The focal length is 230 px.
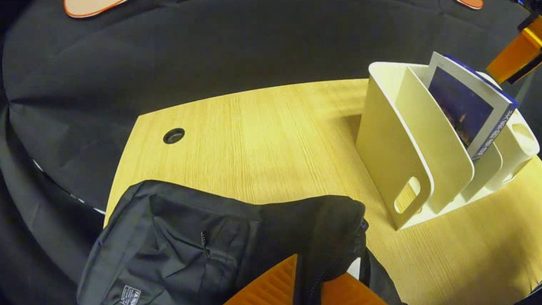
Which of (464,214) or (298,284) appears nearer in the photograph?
(298,284)

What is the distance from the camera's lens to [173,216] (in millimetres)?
312

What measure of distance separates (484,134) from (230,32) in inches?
20.74

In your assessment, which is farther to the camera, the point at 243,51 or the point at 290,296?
the point at 243,51

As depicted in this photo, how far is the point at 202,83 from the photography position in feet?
1.820

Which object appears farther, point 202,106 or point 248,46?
point 202,106

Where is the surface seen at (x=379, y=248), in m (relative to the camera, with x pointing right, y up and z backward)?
(0.168, -0.171, -0.298)

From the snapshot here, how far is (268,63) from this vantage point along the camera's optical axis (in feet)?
1.768

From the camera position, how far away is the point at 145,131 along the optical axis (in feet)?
1.840

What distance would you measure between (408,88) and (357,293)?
1.297ft

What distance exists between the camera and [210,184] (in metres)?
0.421

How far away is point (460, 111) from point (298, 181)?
31.4 centimetres

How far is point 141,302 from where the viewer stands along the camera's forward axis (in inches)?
7.81

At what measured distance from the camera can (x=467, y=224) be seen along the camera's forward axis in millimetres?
291

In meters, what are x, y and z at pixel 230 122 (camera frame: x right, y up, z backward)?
(-0.099, 0.083, -0.542)

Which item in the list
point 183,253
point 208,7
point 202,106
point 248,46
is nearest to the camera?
point 183,253

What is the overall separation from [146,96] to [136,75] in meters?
0.083

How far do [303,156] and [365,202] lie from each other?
0.160 m

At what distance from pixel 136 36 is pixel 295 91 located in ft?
1.482

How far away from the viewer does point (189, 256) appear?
26.5 cm

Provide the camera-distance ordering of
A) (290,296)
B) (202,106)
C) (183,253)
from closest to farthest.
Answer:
(290,296) → (183,253) → (202,106)

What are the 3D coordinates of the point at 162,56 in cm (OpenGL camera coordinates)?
(-26.3, 26.0, -45.6)

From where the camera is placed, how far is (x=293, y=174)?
1.380 ft
